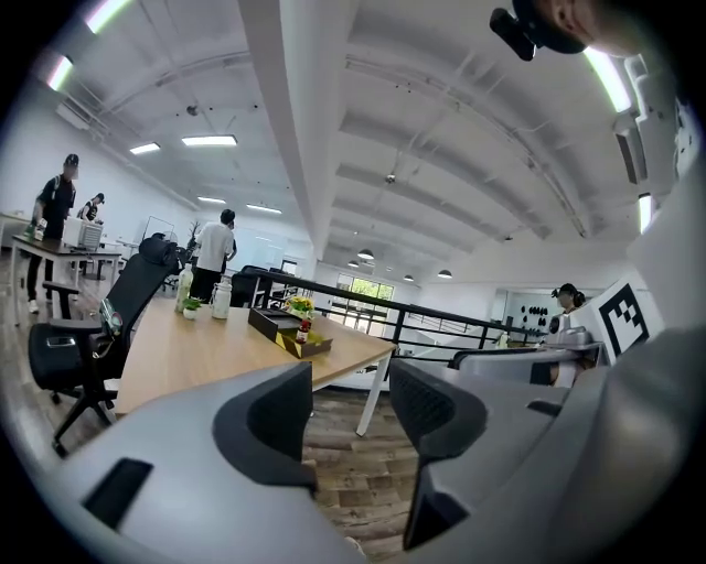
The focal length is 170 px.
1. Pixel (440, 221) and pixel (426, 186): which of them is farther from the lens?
Pixel (440, 221)
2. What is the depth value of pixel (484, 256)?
~5.20 m
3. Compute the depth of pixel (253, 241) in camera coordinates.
~5.09 m
